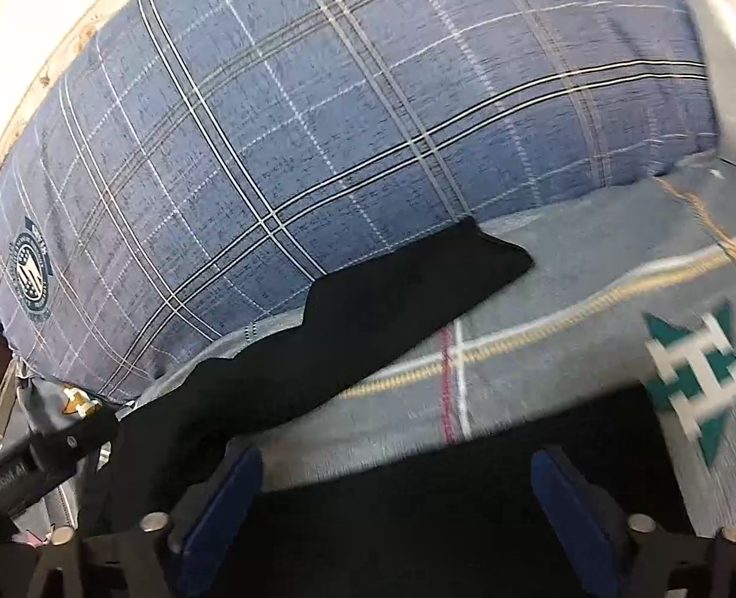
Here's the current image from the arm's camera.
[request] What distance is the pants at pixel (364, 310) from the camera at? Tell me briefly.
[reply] Around 30.1 cm.
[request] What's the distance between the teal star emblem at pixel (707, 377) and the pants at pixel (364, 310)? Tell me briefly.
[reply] Somewhere around 25.6 cm.
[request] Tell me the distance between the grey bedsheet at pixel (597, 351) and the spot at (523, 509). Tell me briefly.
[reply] The distance is about 10.4 cm.
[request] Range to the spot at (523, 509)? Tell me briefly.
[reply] About 14.2 cm from the camera.
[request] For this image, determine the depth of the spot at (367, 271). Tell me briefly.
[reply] Approximately 33.0 cm.
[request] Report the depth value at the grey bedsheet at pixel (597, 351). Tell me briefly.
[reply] It's about 18.5 cm away.
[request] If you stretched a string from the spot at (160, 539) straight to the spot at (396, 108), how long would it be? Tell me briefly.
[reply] I get 32.6 cm.
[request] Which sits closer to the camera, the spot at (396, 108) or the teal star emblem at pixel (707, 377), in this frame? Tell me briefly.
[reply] The teal star emblem at pixel (707, 377) is closest.
